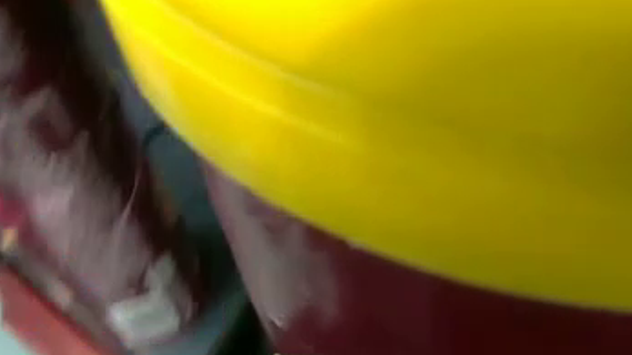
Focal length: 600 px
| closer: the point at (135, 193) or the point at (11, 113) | the point at (11, 113) |
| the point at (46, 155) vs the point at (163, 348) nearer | the point at (46, 155) |
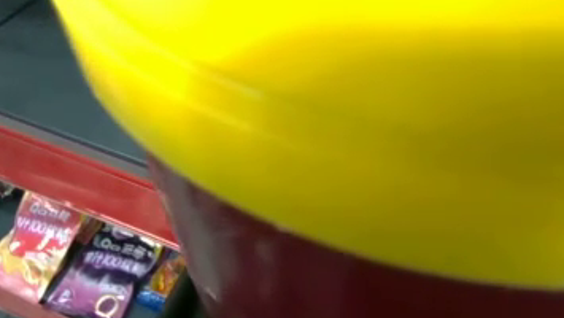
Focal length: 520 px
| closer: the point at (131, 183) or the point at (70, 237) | the point at (131, 183) |
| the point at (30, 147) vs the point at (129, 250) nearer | the point at (30, 147) |
